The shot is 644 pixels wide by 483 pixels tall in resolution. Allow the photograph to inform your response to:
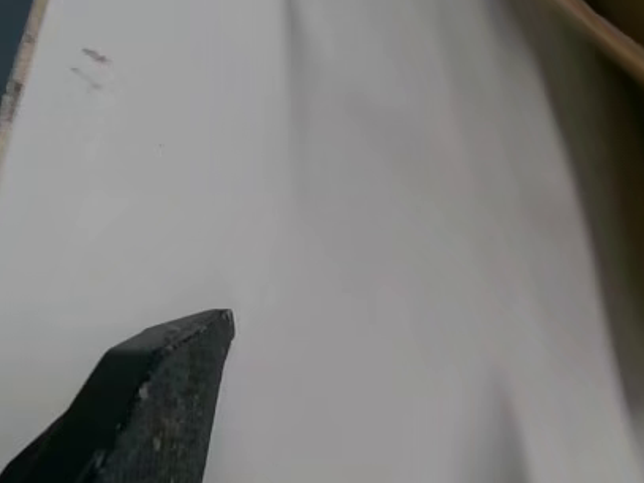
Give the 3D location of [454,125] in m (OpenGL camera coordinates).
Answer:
(0.035, 0.031, -0.165)

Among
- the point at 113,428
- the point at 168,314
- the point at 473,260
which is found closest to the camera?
the point at 113,428

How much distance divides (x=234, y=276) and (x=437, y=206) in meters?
0.055

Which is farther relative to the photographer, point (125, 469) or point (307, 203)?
point (307, 203)

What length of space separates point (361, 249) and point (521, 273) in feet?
0.152

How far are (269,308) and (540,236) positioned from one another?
0.083 m

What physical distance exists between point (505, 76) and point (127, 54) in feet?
0.357

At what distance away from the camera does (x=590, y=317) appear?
159 mm

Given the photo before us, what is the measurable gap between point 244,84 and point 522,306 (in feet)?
0.270

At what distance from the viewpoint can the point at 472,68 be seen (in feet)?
0.587

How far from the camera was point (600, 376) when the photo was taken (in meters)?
0.150

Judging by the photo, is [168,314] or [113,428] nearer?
[113,428]

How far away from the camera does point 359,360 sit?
0.393ft

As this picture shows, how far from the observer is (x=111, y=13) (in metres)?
0.135

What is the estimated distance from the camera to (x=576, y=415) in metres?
0.140

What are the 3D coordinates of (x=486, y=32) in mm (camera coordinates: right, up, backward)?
(51, 64, -190)

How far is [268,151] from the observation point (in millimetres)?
133

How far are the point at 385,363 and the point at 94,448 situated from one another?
68 mm

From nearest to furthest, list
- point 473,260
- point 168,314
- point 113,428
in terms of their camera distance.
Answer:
point 113,428 → point 168,314 → point 473,260

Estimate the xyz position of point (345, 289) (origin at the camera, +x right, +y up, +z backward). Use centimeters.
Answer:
(0.5, -1.0, -12.6)

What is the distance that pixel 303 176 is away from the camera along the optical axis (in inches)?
5.28

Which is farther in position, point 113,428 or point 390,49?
point 390,49

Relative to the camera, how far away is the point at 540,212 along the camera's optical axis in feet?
0.548
